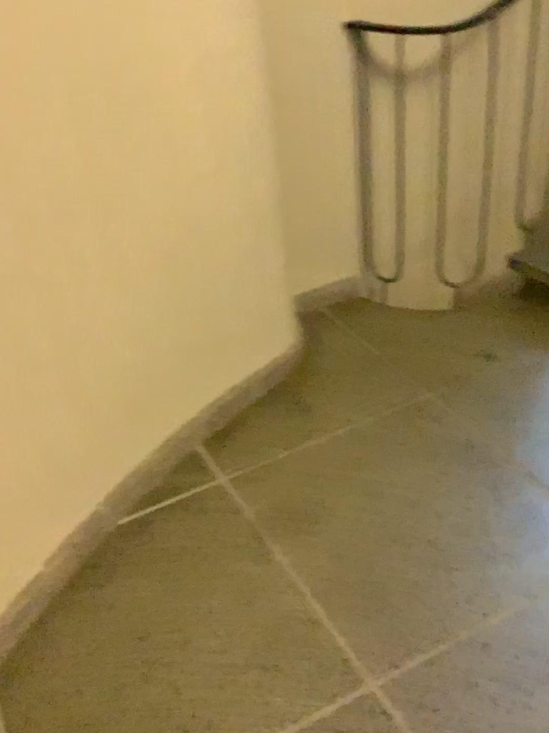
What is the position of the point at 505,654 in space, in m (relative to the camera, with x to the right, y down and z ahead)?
(0.47, 0.58, 1.65)

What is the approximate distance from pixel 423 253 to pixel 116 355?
4.62 feet

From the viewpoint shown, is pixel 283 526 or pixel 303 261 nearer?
pixel 283 526

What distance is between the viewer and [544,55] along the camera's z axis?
2826 mm

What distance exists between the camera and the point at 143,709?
1619 millimetres

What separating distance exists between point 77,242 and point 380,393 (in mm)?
1067

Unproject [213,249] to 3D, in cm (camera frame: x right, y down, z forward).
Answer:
(-16, -30, 212)

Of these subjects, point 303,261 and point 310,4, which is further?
point 303,261

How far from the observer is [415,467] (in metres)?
2.15

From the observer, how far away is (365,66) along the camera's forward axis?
2.54 metres

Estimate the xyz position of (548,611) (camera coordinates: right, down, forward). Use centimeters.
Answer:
(58, 52, 173)

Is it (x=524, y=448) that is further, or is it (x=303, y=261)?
(x=303, y=261)

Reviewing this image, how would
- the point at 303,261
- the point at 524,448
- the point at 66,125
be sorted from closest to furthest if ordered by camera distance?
the point at 66,125 < the point at 524,448 < the point at 303,261

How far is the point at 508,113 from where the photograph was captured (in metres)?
2.88

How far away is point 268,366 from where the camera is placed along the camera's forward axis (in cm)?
244

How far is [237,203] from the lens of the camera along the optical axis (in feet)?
7.01

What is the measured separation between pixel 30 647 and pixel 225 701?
0.46m

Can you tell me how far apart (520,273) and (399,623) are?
1.52 metres

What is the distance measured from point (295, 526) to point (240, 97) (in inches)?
41.8

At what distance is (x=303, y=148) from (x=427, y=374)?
2.65 ft

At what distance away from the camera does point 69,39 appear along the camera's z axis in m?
1.60

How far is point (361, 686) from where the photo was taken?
1.62 metres

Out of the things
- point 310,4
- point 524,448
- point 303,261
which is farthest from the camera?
point 303,261
